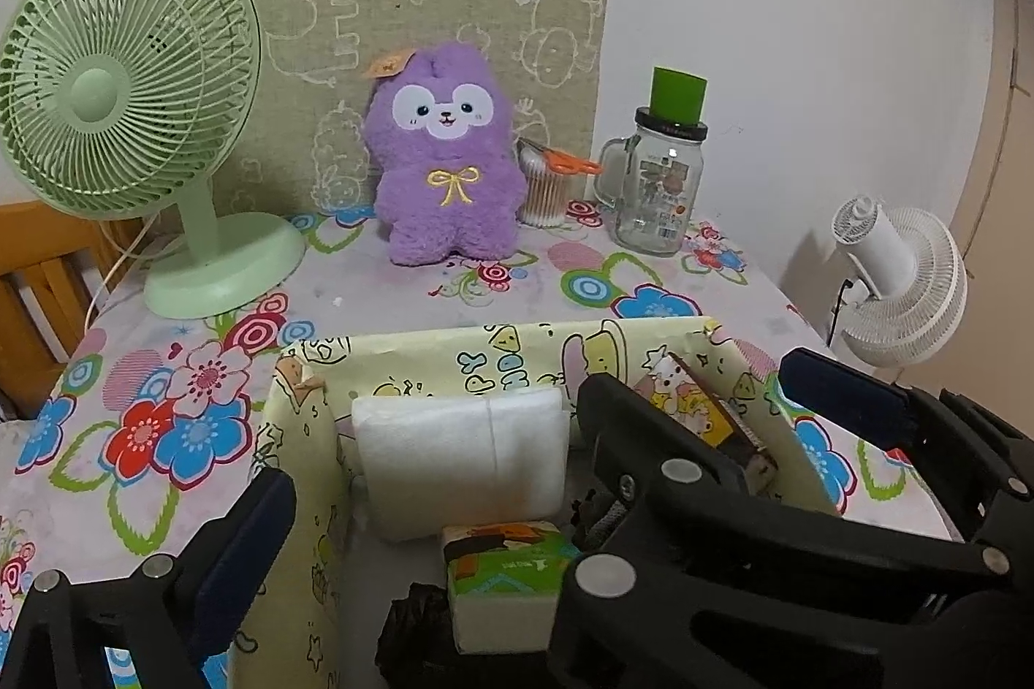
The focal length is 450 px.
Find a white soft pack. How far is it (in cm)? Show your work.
Location: (461, 458)
Opposite edges: (360, 470), (567, 458)
Size in pixels = √((567 − 360)² + (470 − 458)²) = 207 px
Actual size ≈ 8.8 cm
Depth = focal length × actual size ÷ size in pixels = 450 × 8.8 ÷ 207 = 19.1 cm
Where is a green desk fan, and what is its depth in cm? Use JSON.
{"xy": [128, 85], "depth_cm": 17.8}
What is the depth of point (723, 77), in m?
0.436
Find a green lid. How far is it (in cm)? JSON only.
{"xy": [679, 97], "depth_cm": 33.1}
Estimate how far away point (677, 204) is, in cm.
38.6
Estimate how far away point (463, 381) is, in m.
0.186
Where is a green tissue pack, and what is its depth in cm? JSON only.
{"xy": [508, 582], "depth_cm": 13.1}
